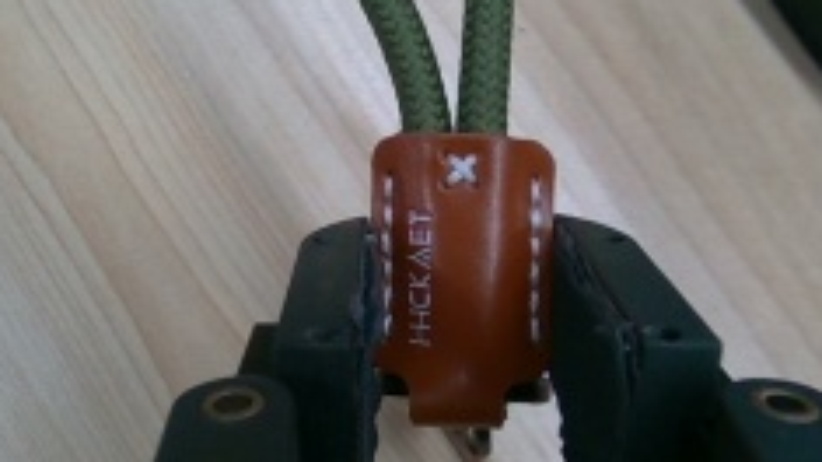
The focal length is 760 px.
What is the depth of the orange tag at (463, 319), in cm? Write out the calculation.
Real size ≈ 3.5 cm
Endpoints: (463, 134), (463, 425)
Size in the image = 425 - 134 = 291 px
Depth = focal length × real size / size in the image = 760 × 3.5 / 291 = 9.1 cm
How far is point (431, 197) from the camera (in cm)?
9.2
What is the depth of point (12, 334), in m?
0.19
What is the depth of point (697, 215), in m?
0.20
